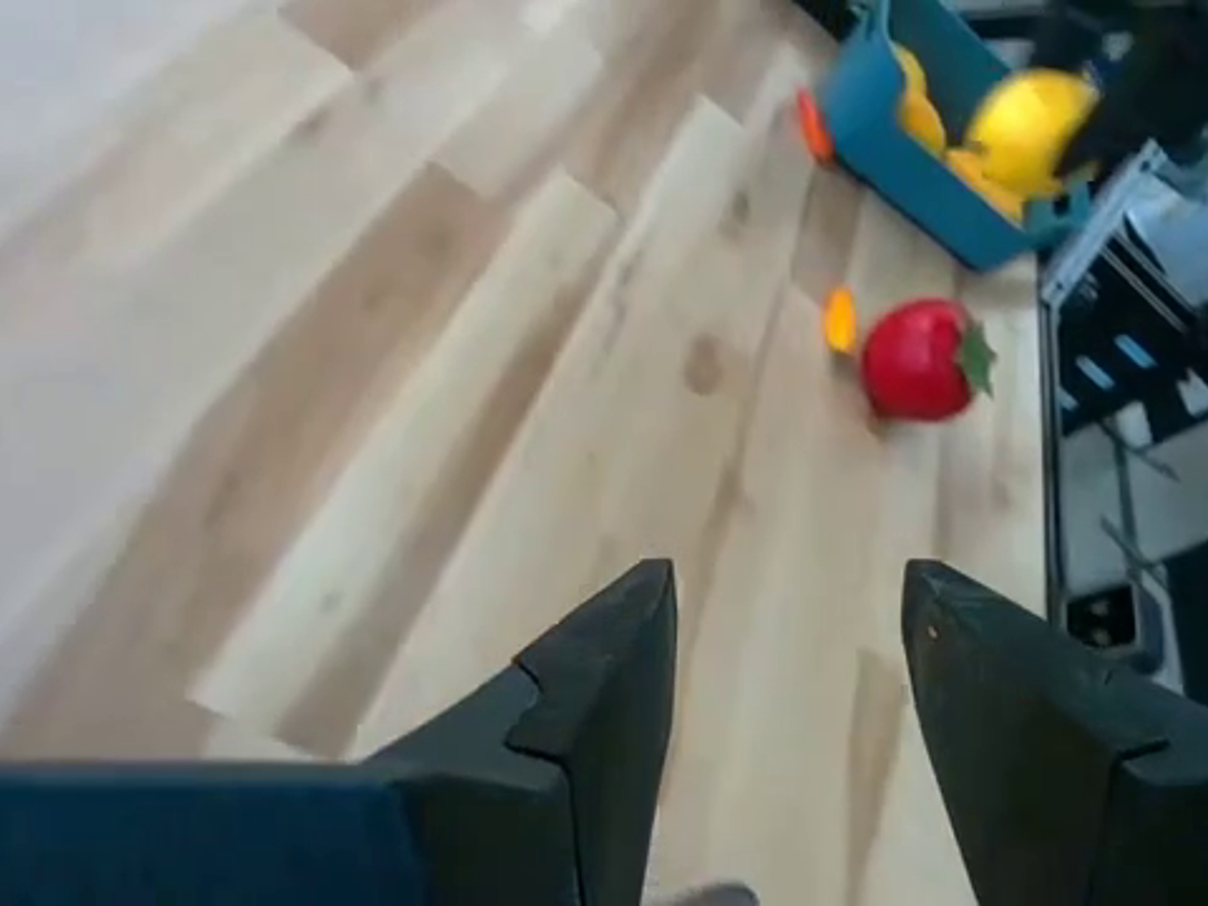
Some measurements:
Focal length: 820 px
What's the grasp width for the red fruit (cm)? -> 6.7
